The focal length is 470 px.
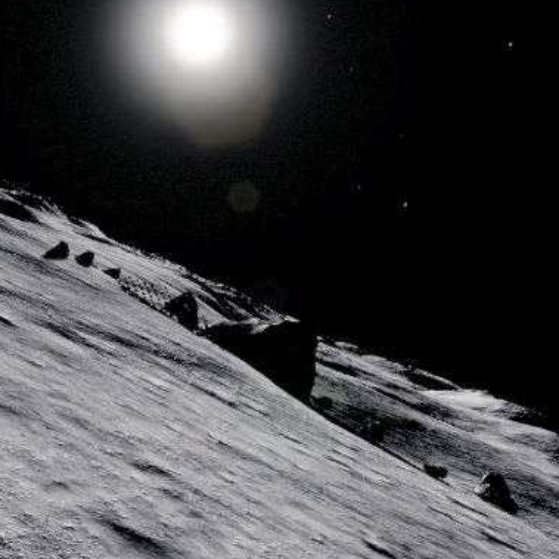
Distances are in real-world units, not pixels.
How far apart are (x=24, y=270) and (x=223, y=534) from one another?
987 inches

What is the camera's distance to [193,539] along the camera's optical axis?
827 centimetres

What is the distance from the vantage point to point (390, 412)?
82463mm

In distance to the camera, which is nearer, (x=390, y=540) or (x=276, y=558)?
(x=276, y=558)

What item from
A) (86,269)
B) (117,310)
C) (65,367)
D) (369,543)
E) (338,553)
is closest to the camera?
(338,553)

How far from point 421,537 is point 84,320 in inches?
648

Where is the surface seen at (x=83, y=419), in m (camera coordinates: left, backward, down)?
(4.53, -10.88, 3.19)

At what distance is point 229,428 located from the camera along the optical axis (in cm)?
1600

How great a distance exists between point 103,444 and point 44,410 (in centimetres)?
156

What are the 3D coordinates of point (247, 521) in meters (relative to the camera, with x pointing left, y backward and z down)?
(0.70, -9.92, 4.84)

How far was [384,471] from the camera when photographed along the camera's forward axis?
20415 millimetres

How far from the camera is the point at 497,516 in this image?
22.0 meters

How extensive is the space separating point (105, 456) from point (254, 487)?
13.0 ft

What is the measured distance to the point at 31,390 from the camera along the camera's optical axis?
11.1 metres

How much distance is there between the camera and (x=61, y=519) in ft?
22.9

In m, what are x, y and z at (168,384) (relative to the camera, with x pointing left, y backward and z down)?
(4.24, -18.01, 3.92)

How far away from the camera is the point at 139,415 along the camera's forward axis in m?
13.0

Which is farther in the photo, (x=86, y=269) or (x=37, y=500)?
(x=86, y=269)

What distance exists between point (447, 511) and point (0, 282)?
21524 millimetres

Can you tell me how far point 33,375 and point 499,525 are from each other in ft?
61.0

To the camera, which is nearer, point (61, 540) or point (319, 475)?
point (61, 540)

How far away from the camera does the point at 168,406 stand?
49.8 feet

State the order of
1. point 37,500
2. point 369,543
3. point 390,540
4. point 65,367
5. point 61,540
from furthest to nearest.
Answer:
1. point 65,367
2. point 390,540
3. point 369,543
4. point 37,500
5. point 61,540
